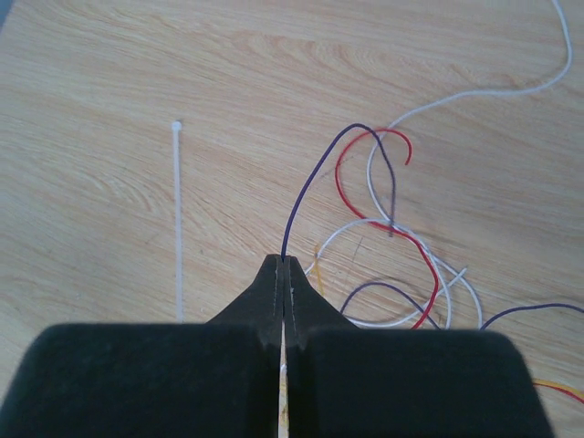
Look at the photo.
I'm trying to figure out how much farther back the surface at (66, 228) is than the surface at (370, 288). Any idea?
3.8 inches
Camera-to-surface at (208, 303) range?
11.1 inches
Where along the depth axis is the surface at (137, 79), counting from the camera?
13.8 inches
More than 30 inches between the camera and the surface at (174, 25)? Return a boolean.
false
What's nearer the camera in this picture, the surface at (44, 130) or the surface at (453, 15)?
the surface at (453, 15)
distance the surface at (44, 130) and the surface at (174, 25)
7.1 inches
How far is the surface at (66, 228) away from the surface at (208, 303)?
6.8 inches
